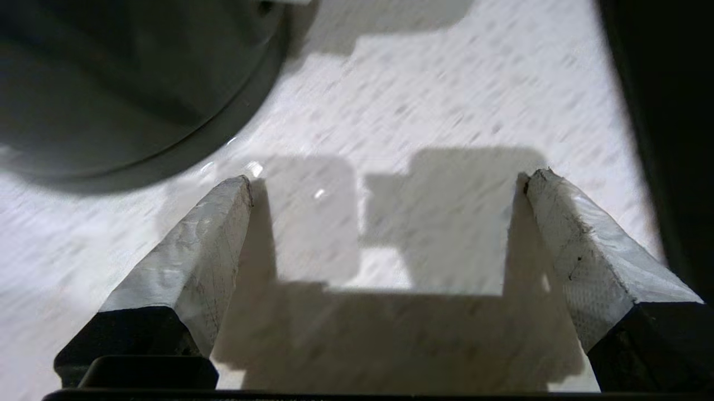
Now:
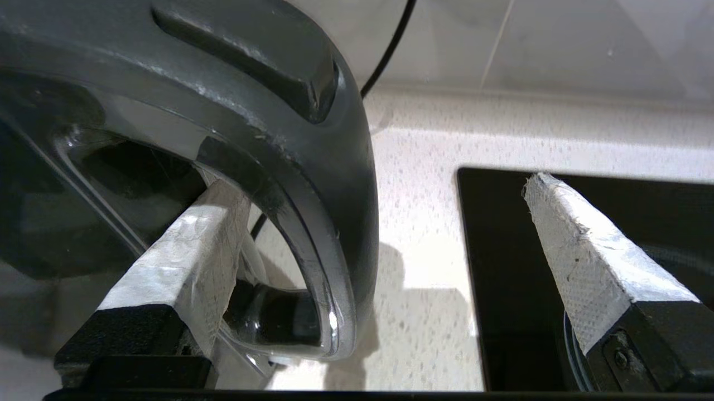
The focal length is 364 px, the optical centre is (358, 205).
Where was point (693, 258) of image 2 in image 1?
out of view
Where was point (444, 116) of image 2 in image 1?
out of view
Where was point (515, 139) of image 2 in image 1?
out of view
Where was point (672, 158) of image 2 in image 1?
out of view
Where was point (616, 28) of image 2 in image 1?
out of view
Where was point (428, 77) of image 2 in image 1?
out of view
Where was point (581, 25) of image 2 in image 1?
out of view
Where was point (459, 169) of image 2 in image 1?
out of view
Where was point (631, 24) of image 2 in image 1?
out of view
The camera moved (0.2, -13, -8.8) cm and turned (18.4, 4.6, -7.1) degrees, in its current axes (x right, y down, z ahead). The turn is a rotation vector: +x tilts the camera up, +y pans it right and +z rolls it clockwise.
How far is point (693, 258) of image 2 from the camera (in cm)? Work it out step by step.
Match in image 1: out of view, so can't triangulate
Estimated depth ≈ 30.8 cm
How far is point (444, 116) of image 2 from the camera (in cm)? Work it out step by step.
Match in image 1: out of view, so can't triangulate
Estimated depth ≈ 37.5 cm
